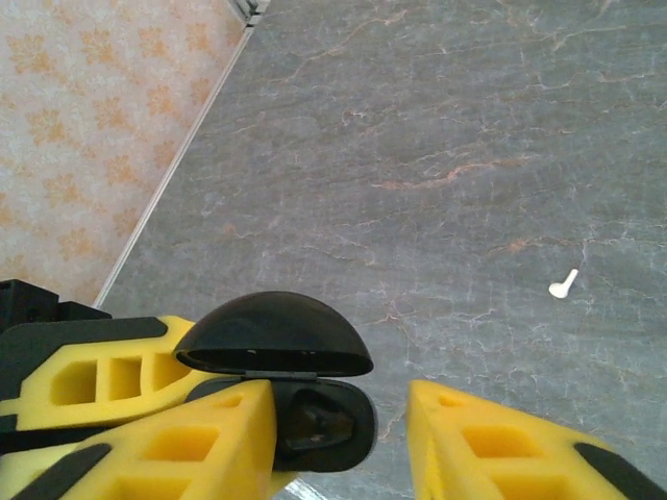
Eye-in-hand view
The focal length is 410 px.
From this photo, how wide is the lid?

That'd be about 2.0 cm.

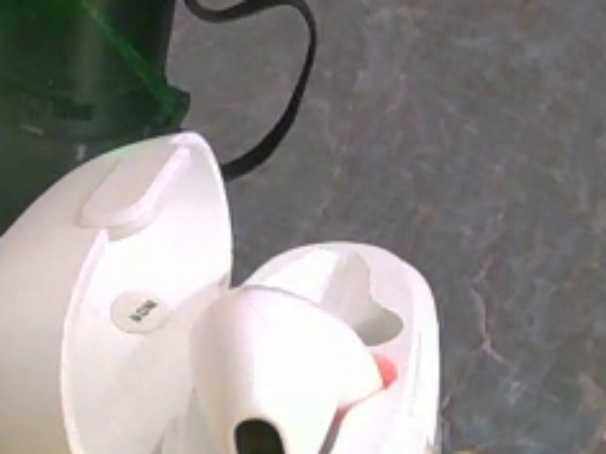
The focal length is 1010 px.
From this photo, how wide is the white earbud?

That'd be about 1.3 cm.

